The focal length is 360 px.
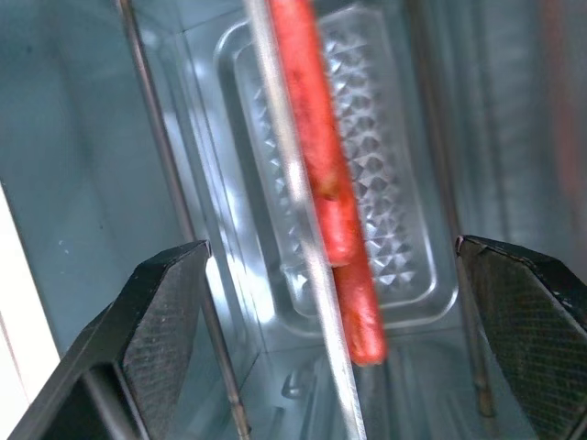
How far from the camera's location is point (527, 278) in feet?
0.233

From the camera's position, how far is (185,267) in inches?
3.22

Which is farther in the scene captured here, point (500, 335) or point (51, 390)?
point (500, 335)

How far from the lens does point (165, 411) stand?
69mm

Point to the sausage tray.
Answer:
(367, 183)

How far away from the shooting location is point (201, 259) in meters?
0.094

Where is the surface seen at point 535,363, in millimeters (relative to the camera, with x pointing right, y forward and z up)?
(48, 70, -28)

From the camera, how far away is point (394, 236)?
261 millimetres

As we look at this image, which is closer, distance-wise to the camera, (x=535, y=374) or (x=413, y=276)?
(x=535, y=374)

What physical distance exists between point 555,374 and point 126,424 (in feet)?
0.250

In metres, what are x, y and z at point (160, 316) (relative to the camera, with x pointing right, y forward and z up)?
(-0.024, 0.068, -0.018)

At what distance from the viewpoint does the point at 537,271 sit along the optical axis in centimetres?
7.0

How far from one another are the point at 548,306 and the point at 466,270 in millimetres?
32

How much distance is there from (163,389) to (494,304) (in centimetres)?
7.3

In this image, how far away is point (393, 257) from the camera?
10.40 inches

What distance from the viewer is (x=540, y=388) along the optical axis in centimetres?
6.8

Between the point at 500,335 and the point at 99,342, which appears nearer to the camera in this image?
the point at 99,342
